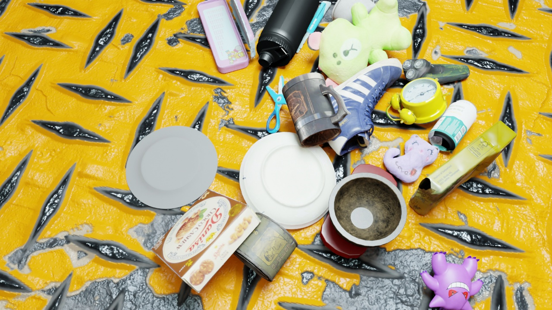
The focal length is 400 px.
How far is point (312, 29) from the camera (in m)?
0.907
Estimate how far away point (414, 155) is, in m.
0.727
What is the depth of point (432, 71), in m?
0.790
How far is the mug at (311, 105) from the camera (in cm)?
68.9
